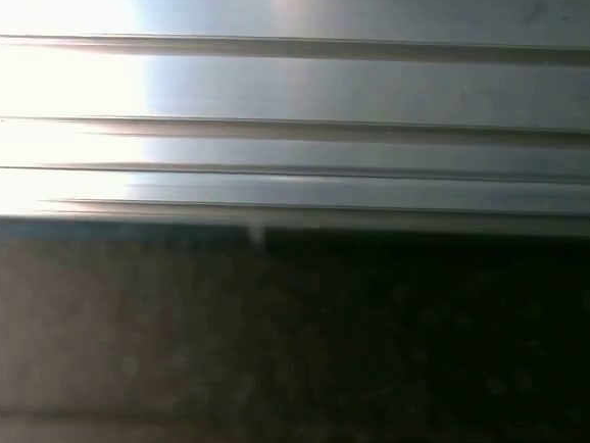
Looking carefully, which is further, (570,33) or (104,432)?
(570,33)

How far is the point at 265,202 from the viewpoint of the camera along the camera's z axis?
192 mm

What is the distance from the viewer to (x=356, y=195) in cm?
19.1

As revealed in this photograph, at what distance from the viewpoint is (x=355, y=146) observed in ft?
0.631

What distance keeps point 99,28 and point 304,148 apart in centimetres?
11.3

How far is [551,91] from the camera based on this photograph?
0.627 feet

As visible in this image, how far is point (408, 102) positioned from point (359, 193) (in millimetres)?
49

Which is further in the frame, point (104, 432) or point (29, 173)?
point (29, 173)

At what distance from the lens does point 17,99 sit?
0.622ft

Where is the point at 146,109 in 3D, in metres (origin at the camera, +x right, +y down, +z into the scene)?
(-0.070, -0.053, 0.190)

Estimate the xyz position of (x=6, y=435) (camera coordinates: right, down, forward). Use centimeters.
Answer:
(-12.1, 9.0, 16.4)

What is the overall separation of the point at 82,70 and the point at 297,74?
0.102m

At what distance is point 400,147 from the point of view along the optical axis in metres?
0.192

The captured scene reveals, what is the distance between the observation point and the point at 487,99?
192mm

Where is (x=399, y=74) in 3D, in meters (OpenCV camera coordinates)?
(0.049, -0.069, 0.191)

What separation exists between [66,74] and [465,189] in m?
0.197

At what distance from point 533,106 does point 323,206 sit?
0.360 ft

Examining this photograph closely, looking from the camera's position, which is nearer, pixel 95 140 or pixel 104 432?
pixel 104 432

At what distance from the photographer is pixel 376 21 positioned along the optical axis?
19.1 centimetres

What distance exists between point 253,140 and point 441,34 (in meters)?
0.101

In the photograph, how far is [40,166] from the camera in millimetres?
192
